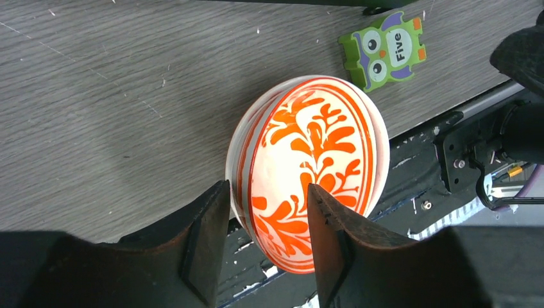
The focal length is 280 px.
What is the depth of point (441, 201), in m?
0.300
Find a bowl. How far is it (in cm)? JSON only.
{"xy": [310, 138], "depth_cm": 17.1}
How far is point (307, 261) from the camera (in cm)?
16.5
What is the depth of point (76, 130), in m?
0.179
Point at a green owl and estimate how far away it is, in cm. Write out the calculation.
Location: (384, 49)
Opposite edges: (374, 22), (399, 81)
Apparent size = √((399 − 374)² + (81 − 22)²) = 64 px
Physical size ≈ 5.2 cm
Distance from the camera = focal length × physical size / apparent size = 280 × 5.2 / 64 = 22.8 cm
